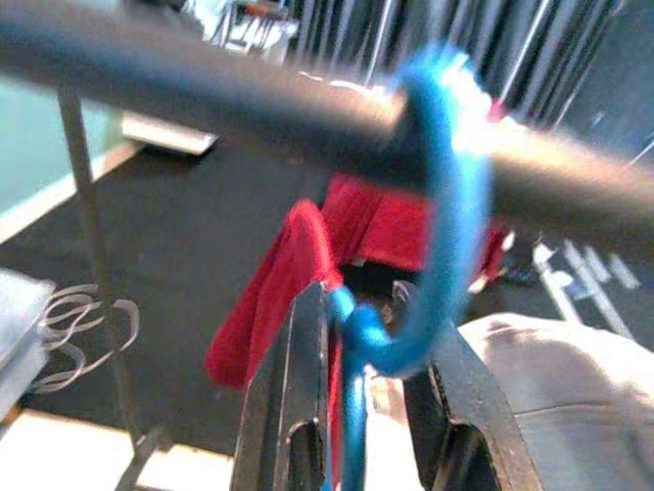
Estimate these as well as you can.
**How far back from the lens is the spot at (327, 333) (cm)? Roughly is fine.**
9 centimetres

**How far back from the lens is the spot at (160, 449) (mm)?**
875 millimetres

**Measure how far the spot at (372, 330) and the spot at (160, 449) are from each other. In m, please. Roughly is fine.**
0.98 metres

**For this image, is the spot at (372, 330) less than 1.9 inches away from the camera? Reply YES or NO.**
NO

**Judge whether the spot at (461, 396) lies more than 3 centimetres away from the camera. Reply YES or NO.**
YES

